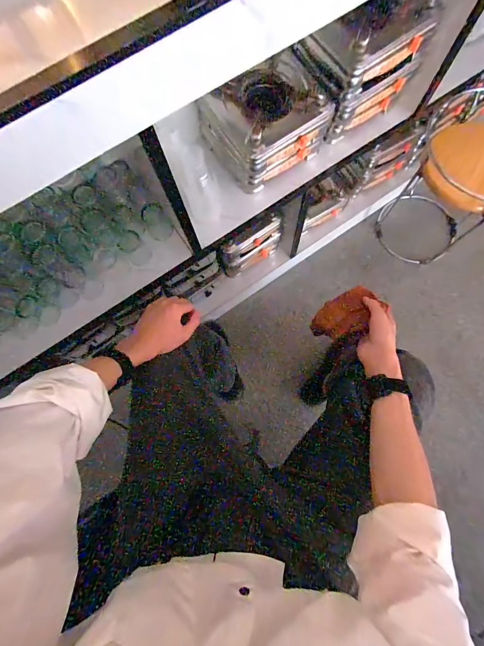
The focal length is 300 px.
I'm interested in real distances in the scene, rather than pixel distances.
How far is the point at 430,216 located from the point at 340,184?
1.519 feet

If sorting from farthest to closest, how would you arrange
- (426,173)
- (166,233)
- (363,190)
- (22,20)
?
(363,190) > (426,173) > (166,233) > (22,20)

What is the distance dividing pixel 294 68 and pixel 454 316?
0.91 m

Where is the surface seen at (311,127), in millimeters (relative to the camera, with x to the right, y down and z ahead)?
(137, -384, 588)

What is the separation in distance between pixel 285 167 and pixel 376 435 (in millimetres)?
569

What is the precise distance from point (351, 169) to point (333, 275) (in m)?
0.37

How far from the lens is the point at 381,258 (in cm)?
117.7

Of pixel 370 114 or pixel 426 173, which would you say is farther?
pixel 426 173

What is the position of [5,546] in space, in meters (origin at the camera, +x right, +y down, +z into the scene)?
(-0.177, 0.167, 0.224)

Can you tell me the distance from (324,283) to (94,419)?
981mm

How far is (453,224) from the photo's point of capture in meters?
1.15

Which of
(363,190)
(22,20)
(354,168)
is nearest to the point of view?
(22,20)

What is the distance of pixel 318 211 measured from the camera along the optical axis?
3.399ft

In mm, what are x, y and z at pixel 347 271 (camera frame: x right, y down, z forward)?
(413, -201, 1169)

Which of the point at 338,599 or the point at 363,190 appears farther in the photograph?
the point at 363,190

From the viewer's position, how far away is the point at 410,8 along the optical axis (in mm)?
511

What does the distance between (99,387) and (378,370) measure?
421 millimetres

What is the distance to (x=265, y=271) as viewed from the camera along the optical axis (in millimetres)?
1096

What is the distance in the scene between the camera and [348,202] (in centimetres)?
107.3

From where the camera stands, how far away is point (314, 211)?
40.37 inches

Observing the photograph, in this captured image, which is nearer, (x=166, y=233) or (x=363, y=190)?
(x=166, y=233)

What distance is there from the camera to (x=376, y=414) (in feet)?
1.52

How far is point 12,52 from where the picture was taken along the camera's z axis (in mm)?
427
